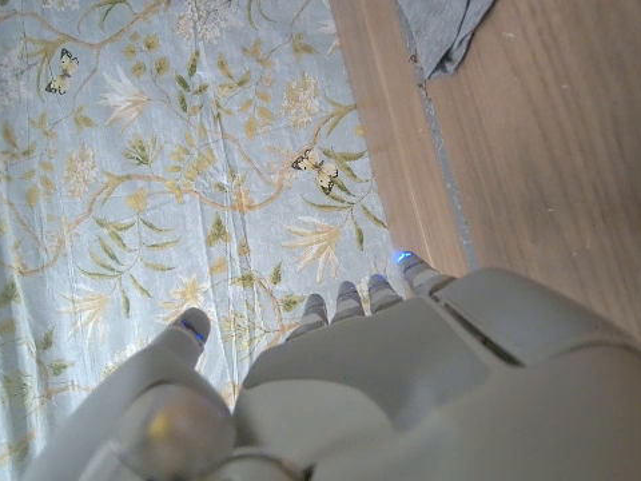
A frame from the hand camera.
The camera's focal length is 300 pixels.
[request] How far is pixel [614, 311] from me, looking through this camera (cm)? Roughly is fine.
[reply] Close to 13 cm.
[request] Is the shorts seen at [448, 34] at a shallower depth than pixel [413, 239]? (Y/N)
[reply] Y.
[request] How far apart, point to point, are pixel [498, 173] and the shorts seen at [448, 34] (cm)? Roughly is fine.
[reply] It's about 9 cm.
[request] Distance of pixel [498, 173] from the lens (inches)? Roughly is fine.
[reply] Maybe 7 in.
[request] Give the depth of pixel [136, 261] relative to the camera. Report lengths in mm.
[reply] 521 mm or so.
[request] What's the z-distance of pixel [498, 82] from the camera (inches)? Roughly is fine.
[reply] 7 in, roughly.
